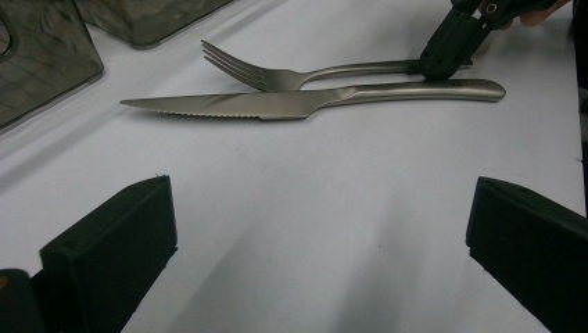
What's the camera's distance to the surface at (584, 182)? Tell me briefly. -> From the viewpoint of this photo, the surface at (584, 182) is 0.168 m away.
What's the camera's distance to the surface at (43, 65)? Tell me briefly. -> From the viewpoint of this photo, the surface at (43, 65) is 0.147 m away.
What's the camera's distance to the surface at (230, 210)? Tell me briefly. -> From the viewpoint of this photo, the surface at (230, 210) is 0.134 m away.
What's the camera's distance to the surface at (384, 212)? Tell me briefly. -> From the viewpoint of this photo, the surface at (384, 212) is 0.141 m away.
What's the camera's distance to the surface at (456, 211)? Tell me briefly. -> From the viewpoint of this photo, the surface at (456, 211) is 0.145 m away.
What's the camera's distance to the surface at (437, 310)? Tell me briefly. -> From the viewpoint of this photo, the surface at (437, 310) is 0.117 m away.
